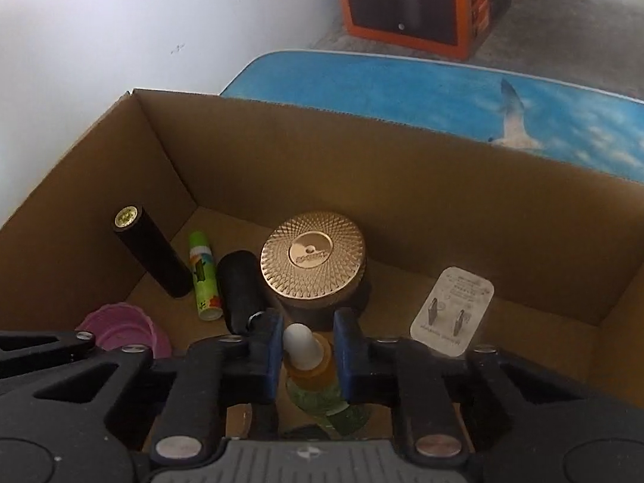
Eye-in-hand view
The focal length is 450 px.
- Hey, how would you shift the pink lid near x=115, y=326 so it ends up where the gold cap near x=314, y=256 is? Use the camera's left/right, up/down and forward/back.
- 5.0 inches to the right, then 2.0 inches up, then 1.3 inches back
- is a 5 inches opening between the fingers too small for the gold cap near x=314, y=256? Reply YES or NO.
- NO
